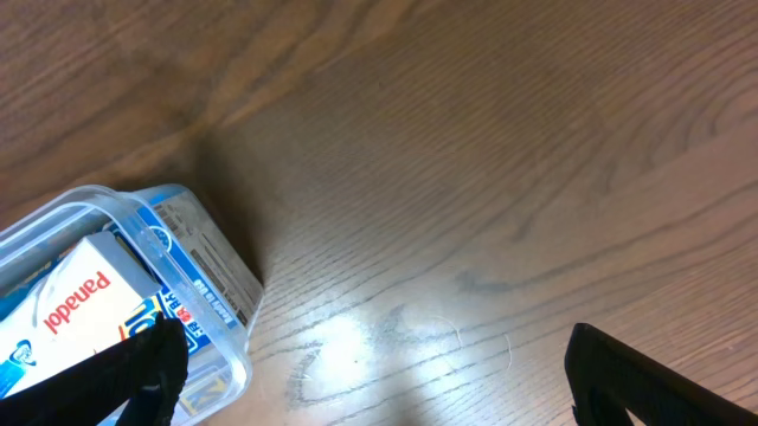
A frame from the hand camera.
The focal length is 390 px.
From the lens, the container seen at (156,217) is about 7.9 in away.
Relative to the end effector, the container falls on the left.
